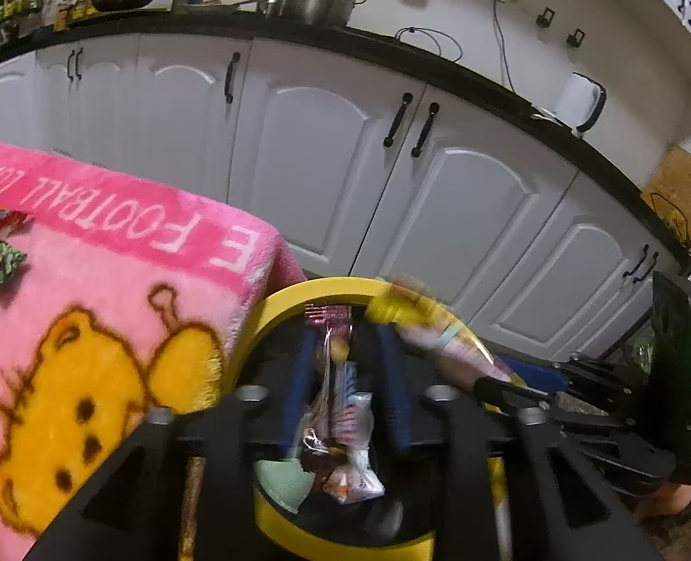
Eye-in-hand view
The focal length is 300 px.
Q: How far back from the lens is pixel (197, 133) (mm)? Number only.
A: 663
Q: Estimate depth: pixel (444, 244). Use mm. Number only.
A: 720
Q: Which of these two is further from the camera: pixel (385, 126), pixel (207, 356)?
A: pixel (385, 126)
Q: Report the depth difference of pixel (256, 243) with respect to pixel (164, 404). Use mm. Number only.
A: 112
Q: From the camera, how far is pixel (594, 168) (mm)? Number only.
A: 467
